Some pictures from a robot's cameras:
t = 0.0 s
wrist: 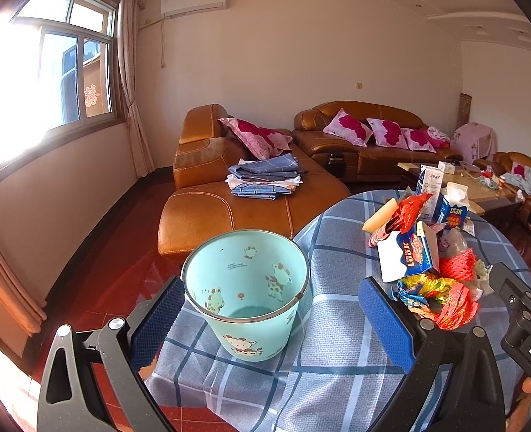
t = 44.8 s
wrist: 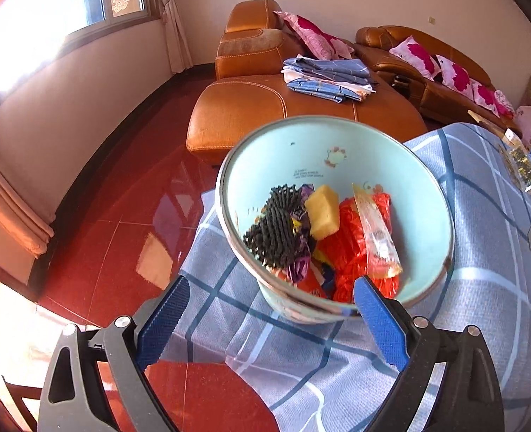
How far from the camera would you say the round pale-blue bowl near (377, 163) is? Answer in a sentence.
It's roughly 24 cm from the lens.
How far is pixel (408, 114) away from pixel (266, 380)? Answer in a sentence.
I'd say 100 cm.
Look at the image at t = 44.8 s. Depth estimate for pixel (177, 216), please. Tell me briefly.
90 cm, roughly.
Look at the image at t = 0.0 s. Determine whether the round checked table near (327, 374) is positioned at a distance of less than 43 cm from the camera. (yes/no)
yes
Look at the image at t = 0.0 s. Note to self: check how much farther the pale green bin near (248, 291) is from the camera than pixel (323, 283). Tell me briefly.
Looks like 22 cm.
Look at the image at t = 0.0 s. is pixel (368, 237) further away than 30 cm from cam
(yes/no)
yes
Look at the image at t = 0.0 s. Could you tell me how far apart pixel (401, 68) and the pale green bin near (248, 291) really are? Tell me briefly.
About 356 cm, straight-line.
